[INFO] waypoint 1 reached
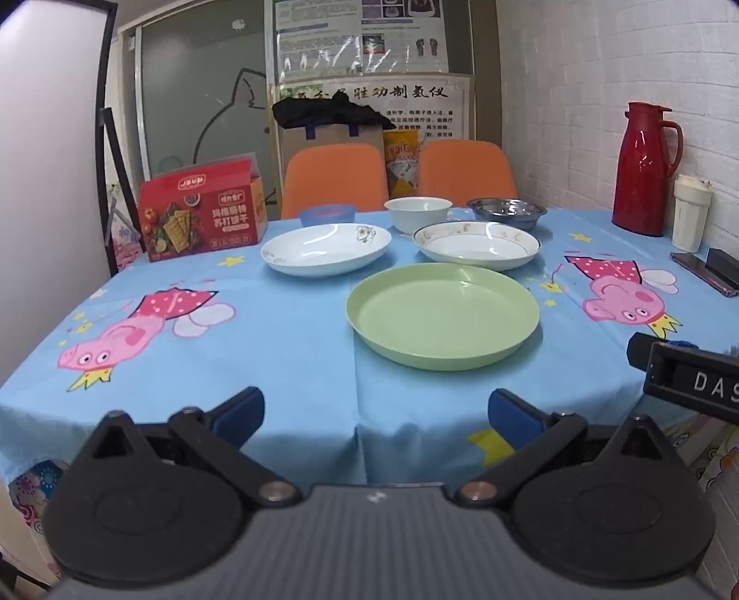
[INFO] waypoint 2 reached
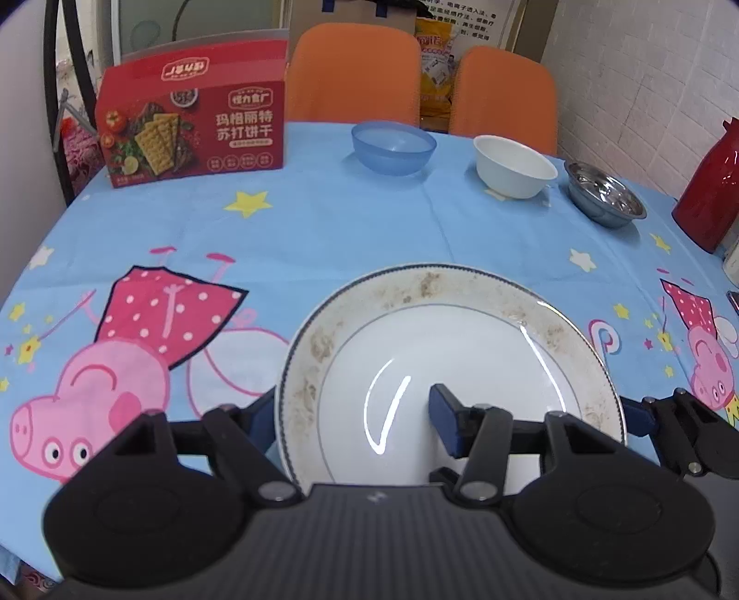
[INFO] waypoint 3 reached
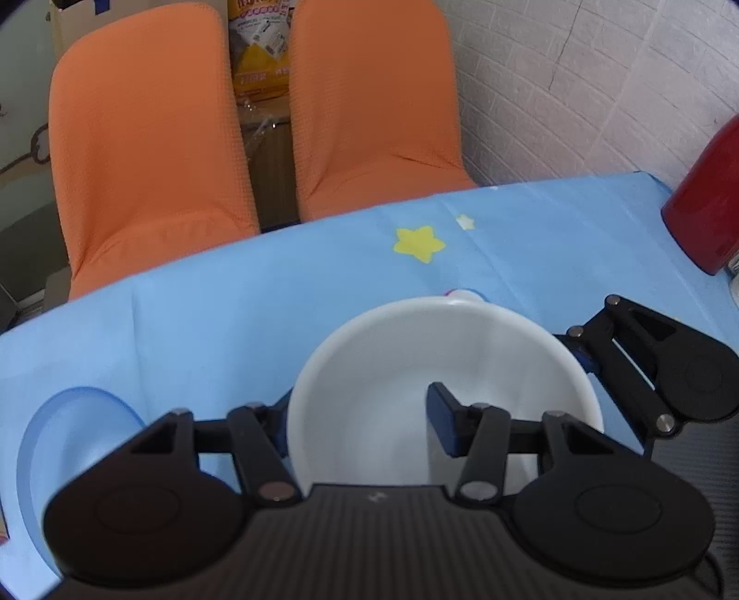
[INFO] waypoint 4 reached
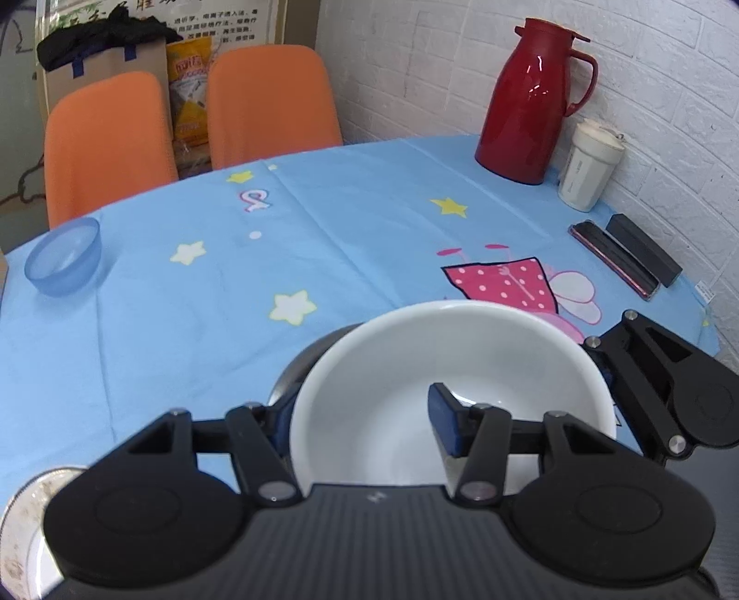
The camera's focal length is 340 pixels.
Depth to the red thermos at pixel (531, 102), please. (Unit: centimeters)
44.2 centimetres
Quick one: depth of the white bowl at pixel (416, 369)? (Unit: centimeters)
15.2 centimetres
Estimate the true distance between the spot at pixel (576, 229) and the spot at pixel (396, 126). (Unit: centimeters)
66.8 centimetres
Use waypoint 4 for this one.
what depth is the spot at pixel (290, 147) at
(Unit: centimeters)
85.2 centimetres
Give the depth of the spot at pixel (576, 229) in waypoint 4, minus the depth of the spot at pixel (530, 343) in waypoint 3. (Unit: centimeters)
29.9 centimetres
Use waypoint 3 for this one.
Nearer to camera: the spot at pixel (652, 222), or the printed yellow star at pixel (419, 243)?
the printed yellow star at pixel (419, 243)
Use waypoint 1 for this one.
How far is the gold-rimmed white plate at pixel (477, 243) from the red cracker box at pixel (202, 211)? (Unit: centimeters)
46.6 centimetres
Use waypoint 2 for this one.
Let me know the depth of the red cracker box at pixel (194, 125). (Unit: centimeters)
29.6 centimetres
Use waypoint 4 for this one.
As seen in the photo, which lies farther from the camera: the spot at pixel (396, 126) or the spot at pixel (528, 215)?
the spot at pixel (396, 126)
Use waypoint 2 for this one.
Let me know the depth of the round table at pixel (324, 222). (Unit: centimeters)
31.0 centimetres
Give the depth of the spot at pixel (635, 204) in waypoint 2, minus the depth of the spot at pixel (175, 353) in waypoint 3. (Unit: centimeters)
22.8 centimetres
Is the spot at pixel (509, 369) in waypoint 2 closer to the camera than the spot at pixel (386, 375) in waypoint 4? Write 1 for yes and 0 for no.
0
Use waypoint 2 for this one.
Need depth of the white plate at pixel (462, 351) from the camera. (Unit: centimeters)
18.7 centimetres
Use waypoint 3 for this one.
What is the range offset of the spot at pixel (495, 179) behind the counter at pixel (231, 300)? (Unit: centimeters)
63.1 centimetres
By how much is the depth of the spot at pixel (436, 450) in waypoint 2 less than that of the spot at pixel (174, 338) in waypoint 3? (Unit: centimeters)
2.7 centimetres
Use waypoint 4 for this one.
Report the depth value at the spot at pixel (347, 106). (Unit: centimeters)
105.6 centimetres
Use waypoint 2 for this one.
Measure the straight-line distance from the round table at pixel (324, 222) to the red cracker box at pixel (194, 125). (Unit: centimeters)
19.3 centimetres
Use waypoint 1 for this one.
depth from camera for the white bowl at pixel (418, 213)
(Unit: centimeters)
52.9 centimetres
